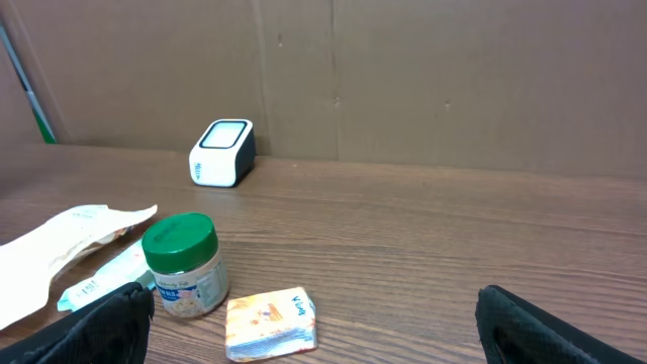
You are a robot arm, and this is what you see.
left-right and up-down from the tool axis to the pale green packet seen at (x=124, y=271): 21.5 cm left, 16.6 cm down
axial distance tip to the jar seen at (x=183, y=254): 16.2 cm
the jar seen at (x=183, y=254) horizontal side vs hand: Left
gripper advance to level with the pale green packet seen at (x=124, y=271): 20.8 cm
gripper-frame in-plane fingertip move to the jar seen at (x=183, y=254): 12.2 cm left, 10.7 cm down
